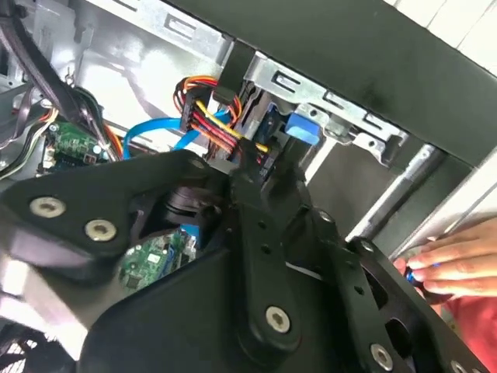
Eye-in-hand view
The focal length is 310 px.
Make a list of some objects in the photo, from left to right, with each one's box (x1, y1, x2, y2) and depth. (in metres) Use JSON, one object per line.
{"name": "black cable bundle", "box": [0, 0, 82, 124], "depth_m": 0.151}
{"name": "green circuit board", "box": [52, 122, 106, 164], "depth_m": 0.301}
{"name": "green circuit board", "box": [120, 230, 191, 293], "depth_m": 0.392}
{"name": "multicolored power cable", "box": [173, 75, 269, 154], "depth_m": 0.159}
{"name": "blue plastic latch", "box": [285, 113, 320, 145], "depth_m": 0.148}

